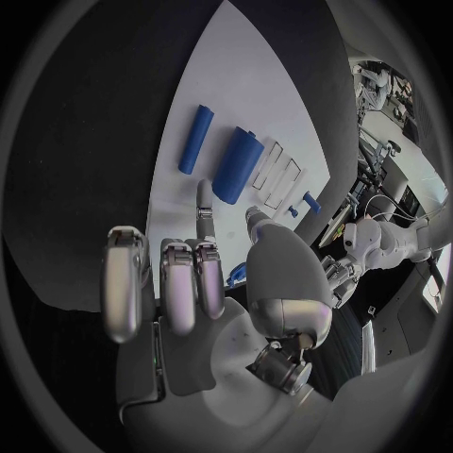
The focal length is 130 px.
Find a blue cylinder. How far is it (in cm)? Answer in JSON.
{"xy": [243, 153], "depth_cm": 10.7}
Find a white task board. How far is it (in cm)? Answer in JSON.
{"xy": [260, 93], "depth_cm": 10.1}
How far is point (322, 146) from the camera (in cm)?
19.1
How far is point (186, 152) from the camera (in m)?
0.101
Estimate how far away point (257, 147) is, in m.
0.104
